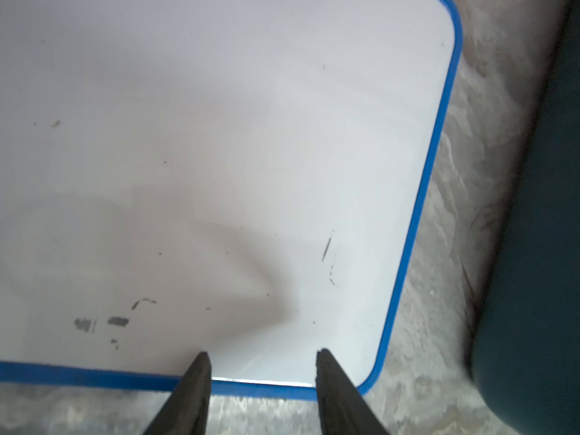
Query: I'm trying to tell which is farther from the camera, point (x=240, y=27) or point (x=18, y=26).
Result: point (x=240, y=27)
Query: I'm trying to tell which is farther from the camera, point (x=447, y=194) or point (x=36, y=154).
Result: point (x=447, y=194)
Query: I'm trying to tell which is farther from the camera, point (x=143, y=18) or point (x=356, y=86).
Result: point (x=356, y=86)
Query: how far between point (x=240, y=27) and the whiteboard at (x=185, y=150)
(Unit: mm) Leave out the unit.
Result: 51
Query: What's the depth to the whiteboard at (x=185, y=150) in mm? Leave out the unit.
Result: 88
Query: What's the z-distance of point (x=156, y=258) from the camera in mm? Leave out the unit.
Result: 85
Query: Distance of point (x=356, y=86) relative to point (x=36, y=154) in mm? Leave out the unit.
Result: 131
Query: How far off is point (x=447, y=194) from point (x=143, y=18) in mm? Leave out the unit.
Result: 173
